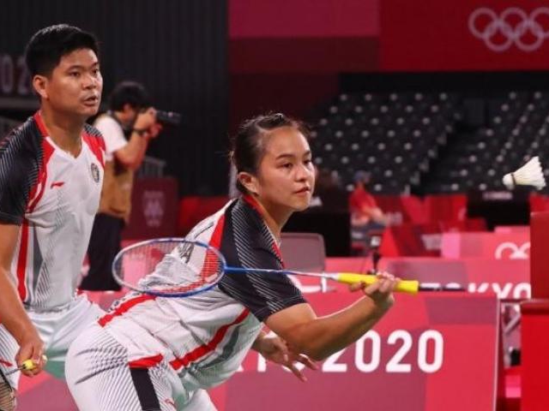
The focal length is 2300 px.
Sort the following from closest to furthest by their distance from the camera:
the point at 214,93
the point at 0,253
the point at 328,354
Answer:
the point at 328,354, the point at 0,253, the point at 214,93

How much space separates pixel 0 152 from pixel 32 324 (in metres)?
0.57

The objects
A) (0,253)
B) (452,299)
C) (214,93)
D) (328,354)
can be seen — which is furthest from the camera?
(214,93)

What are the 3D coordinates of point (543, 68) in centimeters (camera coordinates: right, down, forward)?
(432, -220, 3691)

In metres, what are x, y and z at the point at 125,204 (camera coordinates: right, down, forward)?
(-0.88, -0.01, 13.52)

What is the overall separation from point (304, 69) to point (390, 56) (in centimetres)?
156

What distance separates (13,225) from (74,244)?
1.59 ft

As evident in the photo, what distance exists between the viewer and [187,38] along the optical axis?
36.7m

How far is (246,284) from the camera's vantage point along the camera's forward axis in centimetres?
537

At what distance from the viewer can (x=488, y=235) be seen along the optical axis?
14576 millimetres

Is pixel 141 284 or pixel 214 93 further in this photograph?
pixel 214 93

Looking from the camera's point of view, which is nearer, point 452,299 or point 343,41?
point 452,299

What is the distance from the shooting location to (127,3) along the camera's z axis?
122 feet

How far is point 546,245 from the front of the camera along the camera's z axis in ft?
25.1

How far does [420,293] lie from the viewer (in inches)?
323

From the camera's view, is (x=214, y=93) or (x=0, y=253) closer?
(x=0, y=253)

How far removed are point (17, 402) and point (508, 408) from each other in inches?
70.1

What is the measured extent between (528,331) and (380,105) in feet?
104

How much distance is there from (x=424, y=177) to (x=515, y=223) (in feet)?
47.0

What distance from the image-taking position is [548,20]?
36795mm

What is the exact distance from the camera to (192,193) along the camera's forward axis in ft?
121

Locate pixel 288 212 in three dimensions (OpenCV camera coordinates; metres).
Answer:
(0.03, 0.02, 5.60)

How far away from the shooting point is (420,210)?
26794mm
